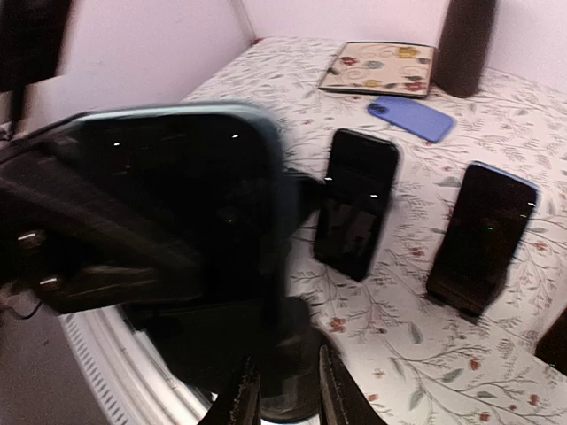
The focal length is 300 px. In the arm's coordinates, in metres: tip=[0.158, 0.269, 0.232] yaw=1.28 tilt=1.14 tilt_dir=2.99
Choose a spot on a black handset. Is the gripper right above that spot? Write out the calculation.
Black handset: pixel (497, 201)
Spot straight below the gripper: (292, 367)
Gap right in the picture ≈ 0.150 m
Gap up in the picture ≈ 0.113 m
Picture right, in the arm's axes = (cos(yaw), sin(yaw)) = (cos(1.28), sin(1.28)) = (0.287, 0.958)
Picture up, in the arm's axes = (-sin(yaw), cos(yaw)) = (-0.958, 0.287)
Move = gap right × picture right + gap up × picture up = 0.150 × (0.287, 0.958) + 0.113 × (-0.958, 0.287) = (-0.065, 0.176) m
Goal = tip + move = (0.158, 0.269) + (-0.065, 0.176) = (0.093, 0.445) m
Distance to move = √((-0.065)² + 0.176²) = 0.188 m
Lined up (within 0.02 m)? 0.188 ≥ 0.02, so no
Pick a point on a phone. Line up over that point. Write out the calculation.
Phone: pixel (363, 161)
Spot straight below the gripper: (292, 367)
Gap right in the picture ≈ 0.047 m
Gap up in the picture ≈ 0.179 m
Picture right, in the arm's axes = (cos(yaw), sin(yaw)) = (cos(1.28), sin(1.28)) = (0.287, 0.958)
Picture up, in the arm's axes = (-sin(yaw), cos(yaw)) = (-0.958, 0.287)
Move = gap right × picture right + gap up × picture up = 0.047 × (0.287, 0.958) + 0.179 × (-0.958, 0.287) = (-0.158, 0.096) m
Goal = tip + move = (0.158, 0.269) + (-0.158, 0.096) = (0.000, 0.365) m
Distance to move = √((-0.158)² + 0.096²) = 0.185 m
Already lined up (within 0.02 m)? 0.185 ≥ 0.02, so no
